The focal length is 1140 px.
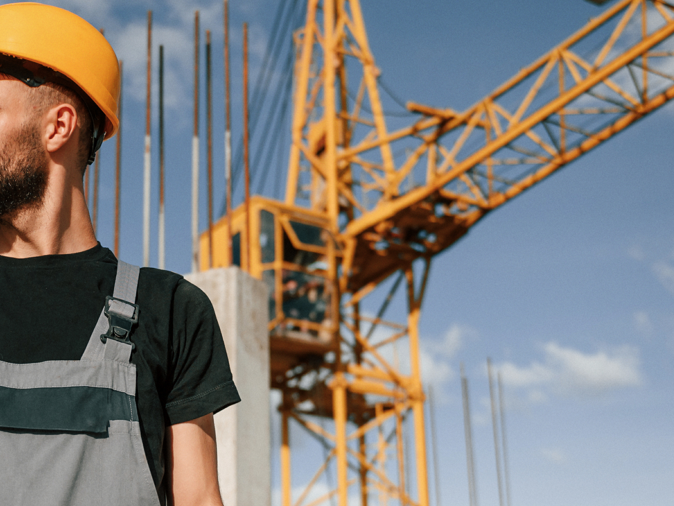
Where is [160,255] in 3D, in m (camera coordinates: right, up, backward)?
(-1.21, -0.02, -7.73)

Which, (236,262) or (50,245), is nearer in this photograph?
(50,245)

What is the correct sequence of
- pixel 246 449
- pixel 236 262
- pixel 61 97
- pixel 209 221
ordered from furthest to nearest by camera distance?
pixel 236 262
pixel 209 221
pixel 246 449
pixel 61 97

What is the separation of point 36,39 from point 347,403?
17955mm

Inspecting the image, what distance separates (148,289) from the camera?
79.5 inches

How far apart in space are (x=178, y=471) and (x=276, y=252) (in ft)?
52.9

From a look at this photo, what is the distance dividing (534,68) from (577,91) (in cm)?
92

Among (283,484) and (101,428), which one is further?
(283,484)

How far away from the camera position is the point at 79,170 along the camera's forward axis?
2.19m

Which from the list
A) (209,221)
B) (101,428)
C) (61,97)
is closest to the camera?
(101,428)

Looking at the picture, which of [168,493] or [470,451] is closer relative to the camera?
[168,493]

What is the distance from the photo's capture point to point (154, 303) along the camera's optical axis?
2.01m

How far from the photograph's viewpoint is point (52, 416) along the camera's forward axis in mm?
1795

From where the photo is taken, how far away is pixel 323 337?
18.4 m

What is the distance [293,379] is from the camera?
19.8 metres

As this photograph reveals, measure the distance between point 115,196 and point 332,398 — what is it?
1217 centimetres

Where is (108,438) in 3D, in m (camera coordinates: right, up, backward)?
(-0.37, -0.30, -1.83)

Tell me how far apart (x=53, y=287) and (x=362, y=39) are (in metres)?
20.0

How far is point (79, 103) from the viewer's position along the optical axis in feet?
7.16

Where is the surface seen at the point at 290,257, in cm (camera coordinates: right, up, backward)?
(-78, -7, -1867)

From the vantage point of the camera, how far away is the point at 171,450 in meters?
1.98

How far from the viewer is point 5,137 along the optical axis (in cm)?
207

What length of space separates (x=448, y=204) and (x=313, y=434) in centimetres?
459
